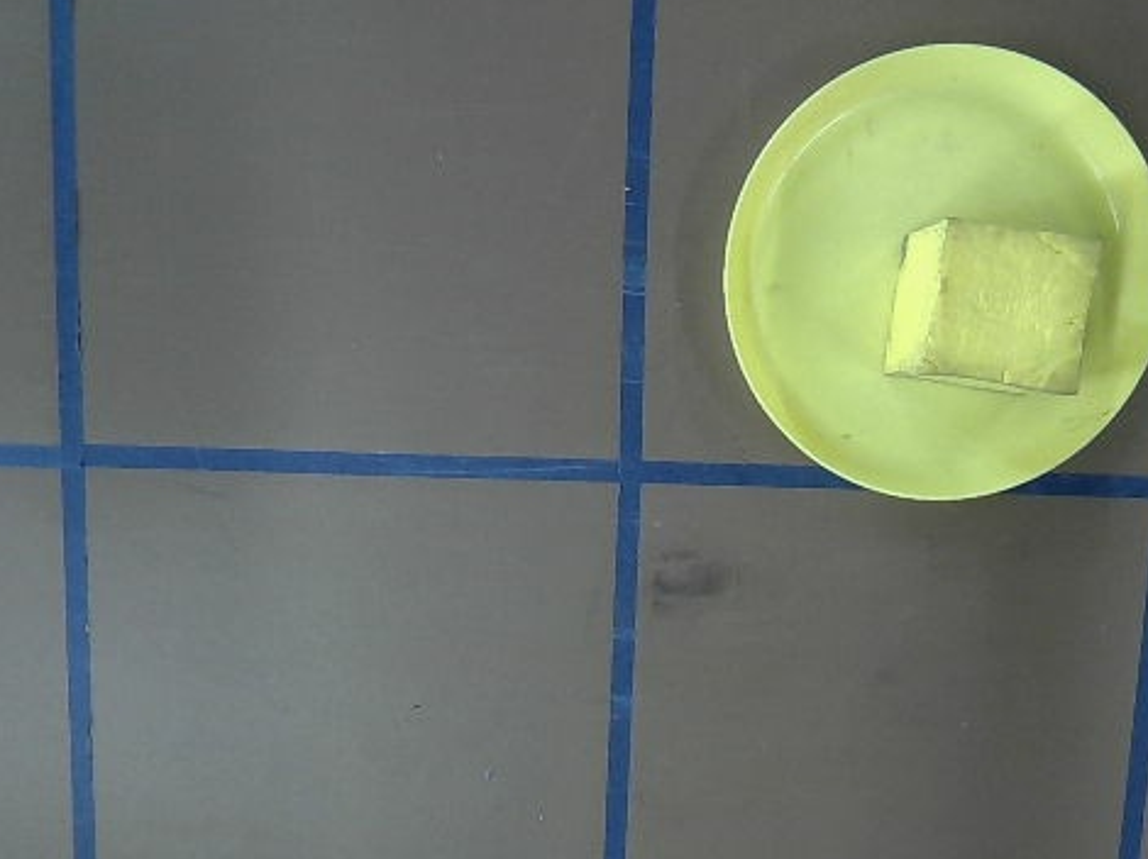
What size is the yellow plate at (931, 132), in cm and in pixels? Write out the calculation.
Physical span ≈ 18.4 cm
Opposite edges: (845, 474), (1050, 66)
Span in pixels = sqrt((1050 - 845)^2 + (474 - 66)^2) = 457 px
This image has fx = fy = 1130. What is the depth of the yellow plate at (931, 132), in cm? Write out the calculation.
Depth = focal length * physical span / span in pixels = 1130 * 18.4 / 457 = 45.5 cm
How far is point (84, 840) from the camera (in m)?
0.521
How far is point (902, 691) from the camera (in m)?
0.512
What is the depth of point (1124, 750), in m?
0.517
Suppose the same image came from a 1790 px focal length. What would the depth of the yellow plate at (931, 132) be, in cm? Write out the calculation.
Depth = focal length * physical span / span in pixels = 1790 * 18.4 / 457 = 72.1 cm
